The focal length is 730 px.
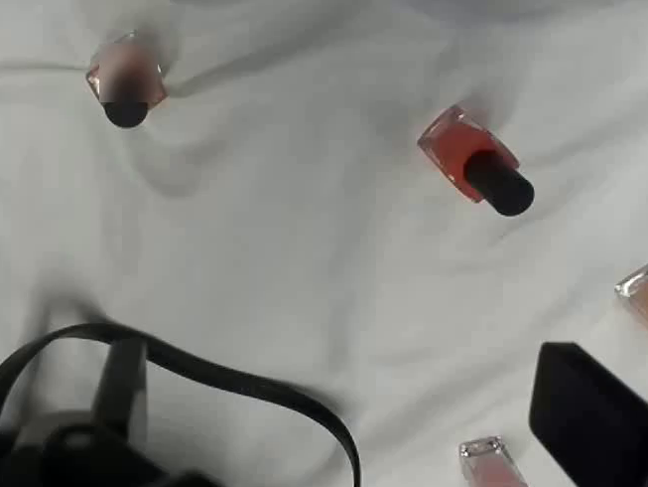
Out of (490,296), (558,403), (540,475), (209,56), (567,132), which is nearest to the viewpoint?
(558,403)

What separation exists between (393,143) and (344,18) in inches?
2.70

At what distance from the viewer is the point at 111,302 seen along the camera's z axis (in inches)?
15.67

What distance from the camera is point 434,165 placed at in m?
0.39

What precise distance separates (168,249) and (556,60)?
0.21 m

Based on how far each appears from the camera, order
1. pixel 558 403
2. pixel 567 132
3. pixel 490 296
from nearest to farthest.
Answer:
pixel 558 403
pixel 567 132
pixel 490 296

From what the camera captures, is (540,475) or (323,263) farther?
(540,475)

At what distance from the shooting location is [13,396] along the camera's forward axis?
16.31 inches

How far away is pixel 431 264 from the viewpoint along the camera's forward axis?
0.42 meters

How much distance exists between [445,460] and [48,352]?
26.2 cm

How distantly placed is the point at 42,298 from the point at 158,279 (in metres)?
0.07

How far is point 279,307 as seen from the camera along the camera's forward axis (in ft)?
1.37

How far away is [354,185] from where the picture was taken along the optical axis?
39.0 centimetres

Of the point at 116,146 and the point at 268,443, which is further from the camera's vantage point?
the point at 268,443

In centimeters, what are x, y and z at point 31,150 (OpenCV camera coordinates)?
(-14.8, -4.8, 35.3)

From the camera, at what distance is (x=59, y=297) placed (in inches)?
15.42

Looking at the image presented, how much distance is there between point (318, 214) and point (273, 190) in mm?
28

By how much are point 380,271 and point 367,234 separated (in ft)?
0.08

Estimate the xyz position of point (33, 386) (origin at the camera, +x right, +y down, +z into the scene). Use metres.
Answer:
(-0.174, 0.086, 0.414)

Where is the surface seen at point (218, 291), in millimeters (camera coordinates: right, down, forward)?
(-59, 27, 406)

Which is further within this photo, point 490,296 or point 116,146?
point 490,296

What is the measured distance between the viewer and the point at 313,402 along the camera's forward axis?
0.45 m

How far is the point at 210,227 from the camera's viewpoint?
0.39 meters
